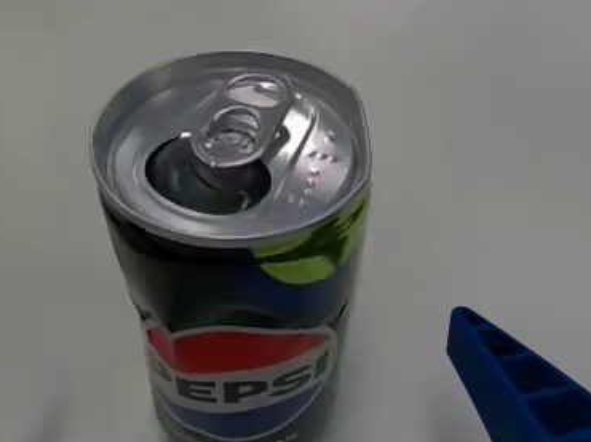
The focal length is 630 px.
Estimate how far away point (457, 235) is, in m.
0.225
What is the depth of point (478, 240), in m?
0.222
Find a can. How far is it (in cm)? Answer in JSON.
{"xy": [237, 280], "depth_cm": 10.5}
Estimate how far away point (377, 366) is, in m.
0.189
